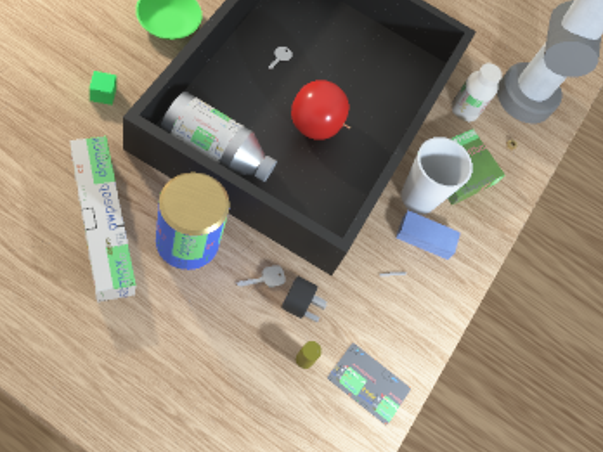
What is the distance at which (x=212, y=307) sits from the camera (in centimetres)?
88.9

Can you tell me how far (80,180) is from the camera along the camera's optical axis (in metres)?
0.879

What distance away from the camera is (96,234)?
0.857m

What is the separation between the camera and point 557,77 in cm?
101.6

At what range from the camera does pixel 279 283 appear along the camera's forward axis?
0.914m

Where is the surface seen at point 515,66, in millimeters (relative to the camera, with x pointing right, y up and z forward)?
(310, 231, 1088)

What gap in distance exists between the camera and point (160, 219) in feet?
2.697

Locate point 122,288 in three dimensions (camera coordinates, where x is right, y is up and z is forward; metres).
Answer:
(-0.194, -0.067, 0.844)

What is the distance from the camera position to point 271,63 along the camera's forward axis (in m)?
1.042

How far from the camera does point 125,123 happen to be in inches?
35.04

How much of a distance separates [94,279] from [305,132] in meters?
0.316
